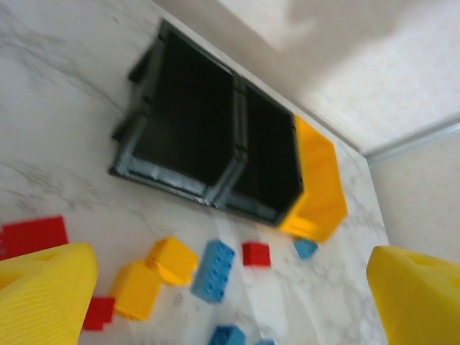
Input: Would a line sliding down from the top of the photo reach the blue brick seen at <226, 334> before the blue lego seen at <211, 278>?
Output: No.
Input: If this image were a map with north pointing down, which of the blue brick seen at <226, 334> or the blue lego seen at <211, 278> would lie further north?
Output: The blue brick.
